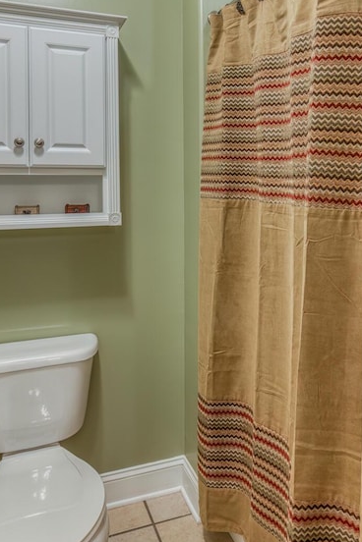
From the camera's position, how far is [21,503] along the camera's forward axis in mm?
1439

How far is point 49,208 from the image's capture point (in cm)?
191

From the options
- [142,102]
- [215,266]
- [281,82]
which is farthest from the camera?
[142,102]

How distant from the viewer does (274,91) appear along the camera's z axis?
4.55ft

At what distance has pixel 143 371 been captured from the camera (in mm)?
2105

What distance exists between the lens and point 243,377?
1.66 m

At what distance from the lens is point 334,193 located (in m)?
1.07

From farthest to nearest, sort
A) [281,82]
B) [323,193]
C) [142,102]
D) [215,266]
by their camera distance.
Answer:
[142,102]
[215,266]
[281,82]
[323,193]

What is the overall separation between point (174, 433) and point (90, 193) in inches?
43.2

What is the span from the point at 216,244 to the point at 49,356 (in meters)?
0.71

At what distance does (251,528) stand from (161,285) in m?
1.00

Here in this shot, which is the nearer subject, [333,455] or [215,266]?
[333,455]

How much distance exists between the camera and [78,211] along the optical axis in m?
1.86

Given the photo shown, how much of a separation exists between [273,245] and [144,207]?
0.79 metres

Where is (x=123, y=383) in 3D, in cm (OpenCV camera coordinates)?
(-24, 47, 208)

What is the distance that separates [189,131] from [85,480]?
135 cm

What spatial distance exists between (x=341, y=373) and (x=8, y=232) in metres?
1.32

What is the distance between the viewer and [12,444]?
1.75 meters

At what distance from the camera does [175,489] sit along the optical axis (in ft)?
7.18

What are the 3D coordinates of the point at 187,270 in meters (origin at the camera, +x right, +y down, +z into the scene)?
(0.03, 0.00, 2.08)

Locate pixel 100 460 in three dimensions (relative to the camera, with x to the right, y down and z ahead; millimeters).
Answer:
(-335, 799, 2076)

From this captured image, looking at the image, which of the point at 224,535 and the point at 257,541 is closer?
the point at 257,541

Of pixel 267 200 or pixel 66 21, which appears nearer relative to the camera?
pixel 267 200
